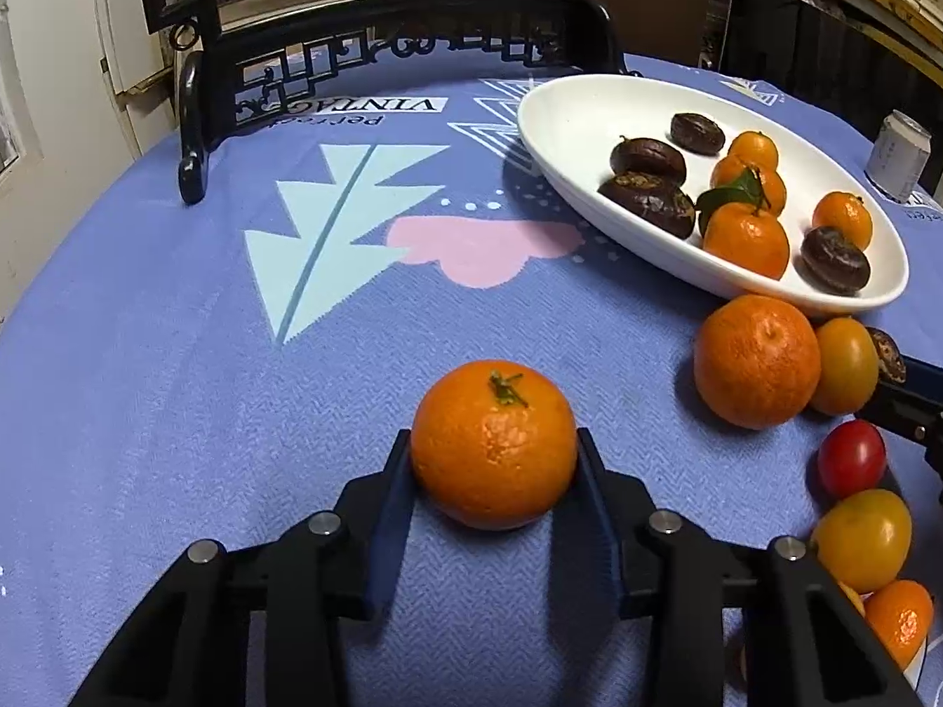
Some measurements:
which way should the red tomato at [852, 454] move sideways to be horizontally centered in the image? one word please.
left
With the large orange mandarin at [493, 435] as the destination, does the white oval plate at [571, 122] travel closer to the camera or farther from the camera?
closer
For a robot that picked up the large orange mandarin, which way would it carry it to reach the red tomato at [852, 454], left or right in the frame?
right
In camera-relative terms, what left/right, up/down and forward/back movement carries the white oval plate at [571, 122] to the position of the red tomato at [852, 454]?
right by 7.3 cm, then down by 17.8 cm, then back by 15.0 cm
